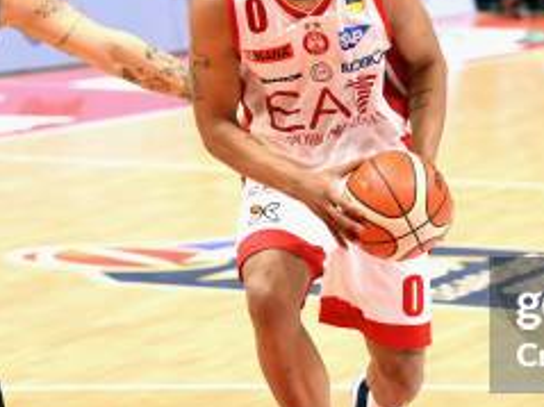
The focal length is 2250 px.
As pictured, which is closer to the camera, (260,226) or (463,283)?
(260,226)

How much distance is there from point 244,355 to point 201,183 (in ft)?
13.9

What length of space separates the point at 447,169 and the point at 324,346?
4.46m

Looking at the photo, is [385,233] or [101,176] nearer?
[385,233]

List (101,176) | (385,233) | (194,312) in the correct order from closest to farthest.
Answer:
1. (385,233)
2. (194,312)
3. (101,176)

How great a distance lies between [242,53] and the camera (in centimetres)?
594

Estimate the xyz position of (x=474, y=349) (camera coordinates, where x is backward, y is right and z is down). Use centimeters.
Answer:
(-846, 76, 55)

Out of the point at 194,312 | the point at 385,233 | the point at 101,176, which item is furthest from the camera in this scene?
the point at 101,176

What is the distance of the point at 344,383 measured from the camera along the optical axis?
26.2 ft

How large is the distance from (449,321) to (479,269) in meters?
1.16

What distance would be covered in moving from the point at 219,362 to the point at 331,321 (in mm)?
2197

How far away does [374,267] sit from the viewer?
597 cm

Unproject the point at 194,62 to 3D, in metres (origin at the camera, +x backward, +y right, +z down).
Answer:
(-5.99, -0.21, -0.38)

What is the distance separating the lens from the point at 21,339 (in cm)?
866

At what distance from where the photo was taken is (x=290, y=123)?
6032 millimetres

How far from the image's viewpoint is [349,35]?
19.5 feet

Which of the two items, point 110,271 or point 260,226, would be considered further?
point 110,271

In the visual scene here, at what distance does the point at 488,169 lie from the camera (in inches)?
507

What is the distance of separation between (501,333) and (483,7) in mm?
16173

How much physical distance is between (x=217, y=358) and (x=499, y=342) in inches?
41.2

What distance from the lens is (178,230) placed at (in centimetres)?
1102

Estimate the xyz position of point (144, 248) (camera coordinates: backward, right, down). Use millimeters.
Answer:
(-10576, -597, 213)

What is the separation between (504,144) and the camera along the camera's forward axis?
13.9 meters
